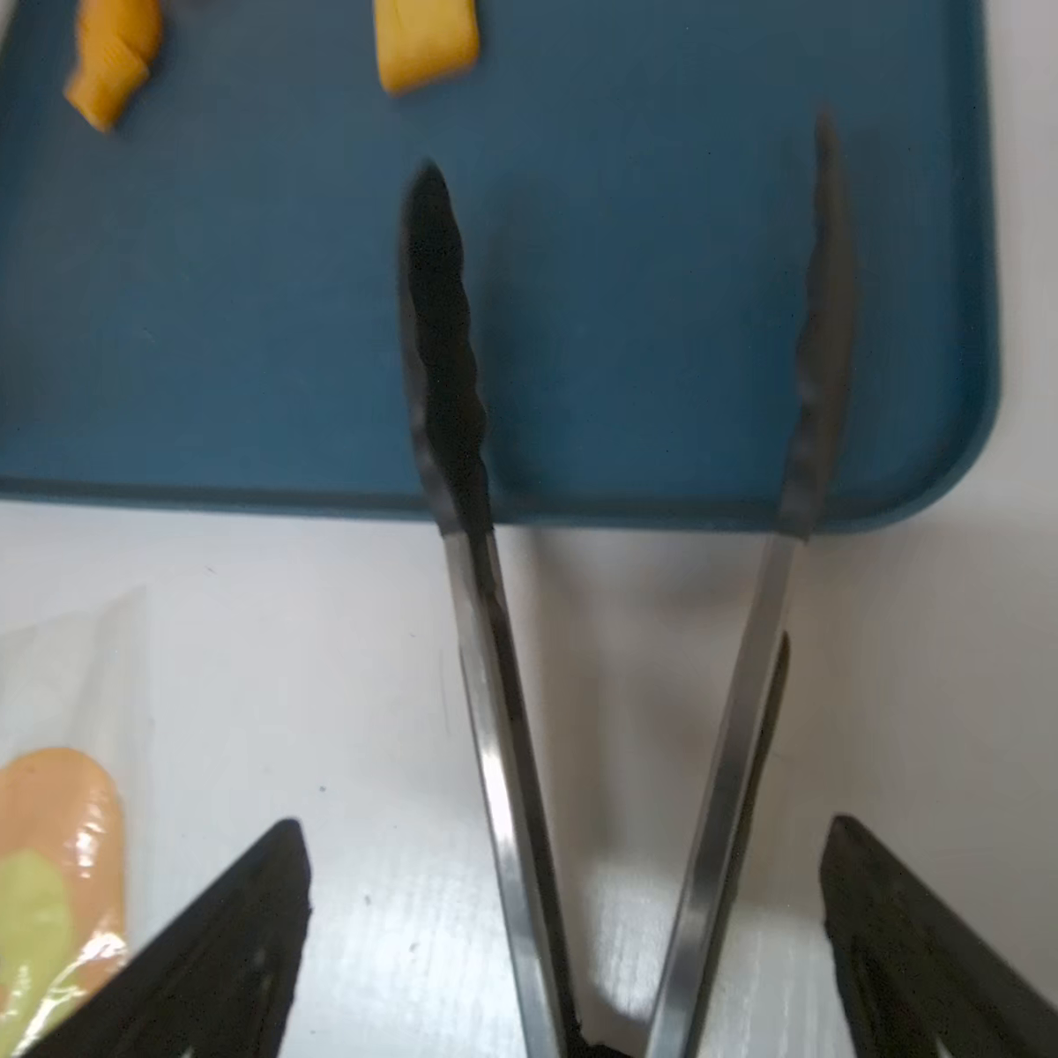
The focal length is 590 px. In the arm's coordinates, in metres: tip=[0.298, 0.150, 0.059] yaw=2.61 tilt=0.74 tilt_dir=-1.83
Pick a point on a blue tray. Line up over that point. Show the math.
Blue tray: at (150, 343)
Spot straight below the gripper: (609, 796)
Gap right in the image ≈ -0.159 m
Gap up in the image ≈ 0.130 m
Image right, in the arm's axes = (cos(yaw), sin(yaw)) = (cos(2.61), sin(2.61)) = (-0.862, 0.507)
Image up, in the arm's axes = (-sin(yaw), cos(yaw)) = (-0.507, -0.862)
Move = gap right · image right + gap up · image up = -0.159 · (-0.862, 0.507) + 0.130 · (-0.507, -0.862) = (0.071, -0.193) m
Goal = tip + move = (0.298, 0.150) + (0.071, -0.193) = (0.369, -0.043) m
Distance to move = √(0.071² + (-0.193)²) = 0.206 m
Lined up before moving (within 0.02 m)? 0.206 ≥ 0.02, so no
